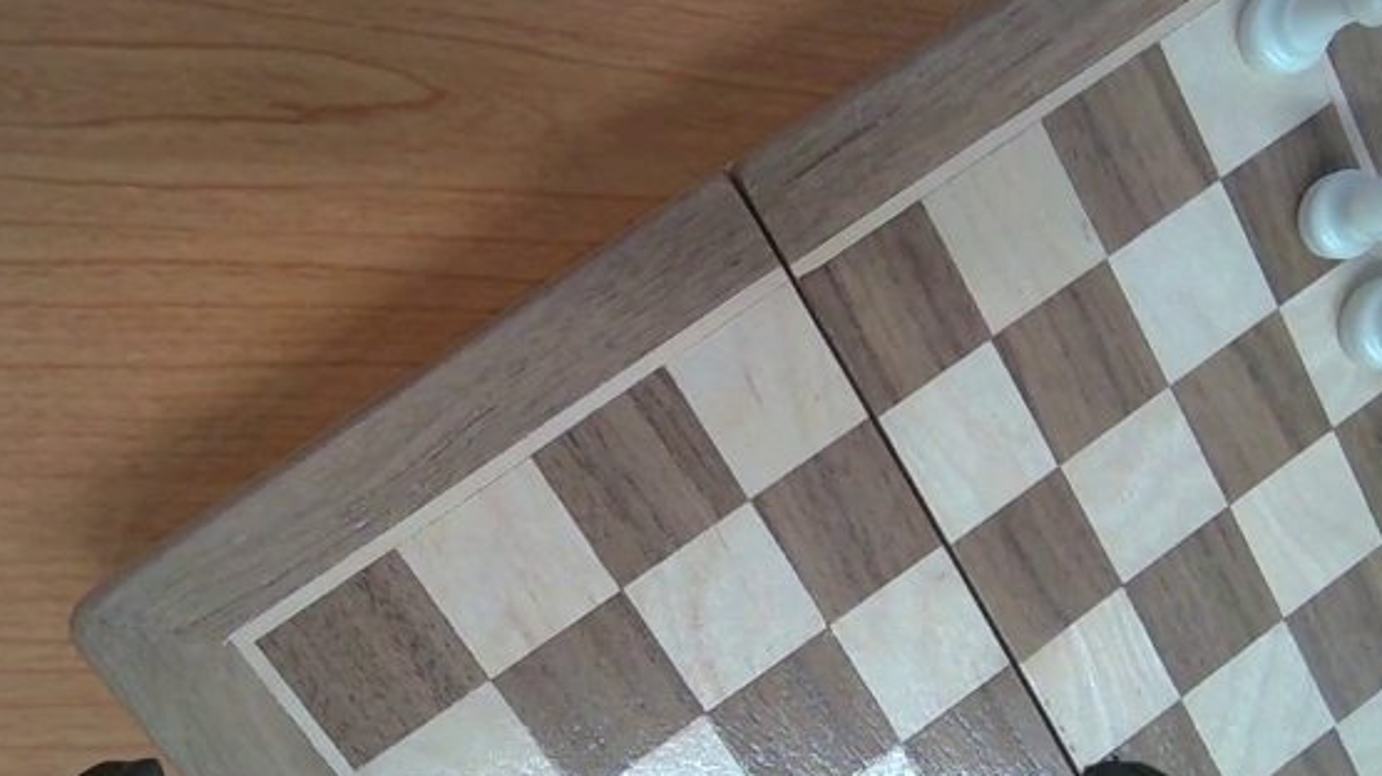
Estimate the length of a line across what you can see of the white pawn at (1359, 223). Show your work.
Physical span ≈ 1.6 cm
Edge pixels: (1359, 172), (1359, 254)
Span in pixels = 254 - 172 = 82 px
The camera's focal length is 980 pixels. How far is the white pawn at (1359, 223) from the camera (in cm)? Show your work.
Depth = focal length × physical span / span in pixels = 980 × 1.6 / 82 = 19.1 cm
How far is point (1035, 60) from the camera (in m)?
0.18
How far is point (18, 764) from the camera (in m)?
0.19
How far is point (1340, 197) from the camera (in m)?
0.19
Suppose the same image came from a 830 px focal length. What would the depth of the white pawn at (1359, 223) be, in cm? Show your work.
Depth = focal length × physical span / span in pixels = 830 × 1.6 / 82 = 16.2 cm
